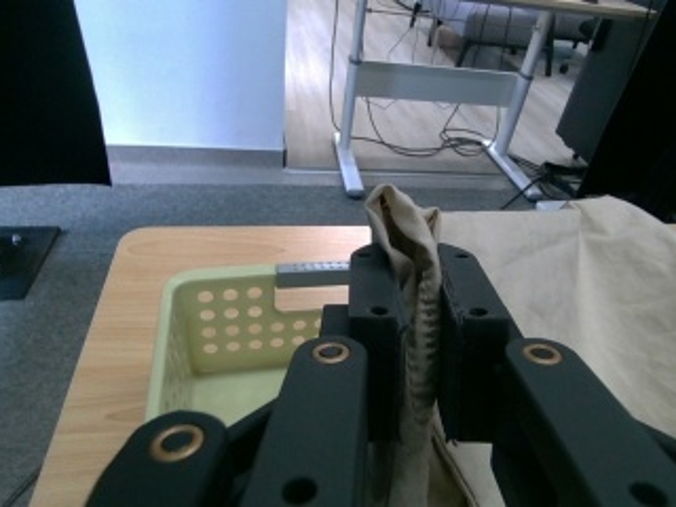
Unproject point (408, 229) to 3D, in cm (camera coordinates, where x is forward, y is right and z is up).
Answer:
(9.5, 1.5, 0.5)

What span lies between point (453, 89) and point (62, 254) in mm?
1525

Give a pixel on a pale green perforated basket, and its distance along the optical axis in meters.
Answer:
(229, 339), 0.310 meters

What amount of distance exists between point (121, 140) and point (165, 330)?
1.639 metres

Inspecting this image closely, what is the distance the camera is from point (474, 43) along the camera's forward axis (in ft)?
10.094

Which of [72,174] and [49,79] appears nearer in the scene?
[49,79]

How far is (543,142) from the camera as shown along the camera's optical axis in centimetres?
237.0

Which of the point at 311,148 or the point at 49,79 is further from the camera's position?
the point at 311,148

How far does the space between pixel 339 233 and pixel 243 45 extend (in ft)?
4.237

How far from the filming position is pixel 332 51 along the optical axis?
300.4 centimetres

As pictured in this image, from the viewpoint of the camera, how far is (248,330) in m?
0.309

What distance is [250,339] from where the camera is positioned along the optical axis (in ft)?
1.029

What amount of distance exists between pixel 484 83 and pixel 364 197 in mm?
729

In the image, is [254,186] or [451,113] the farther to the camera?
[451,113]

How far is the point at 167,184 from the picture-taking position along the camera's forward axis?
1691 mm

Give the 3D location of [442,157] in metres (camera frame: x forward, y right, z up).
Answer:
(2.080, 0.483, 0.442)

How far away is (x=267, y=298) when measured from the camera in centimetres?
30.0

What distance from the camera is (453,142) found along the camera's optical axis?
2.225 meters
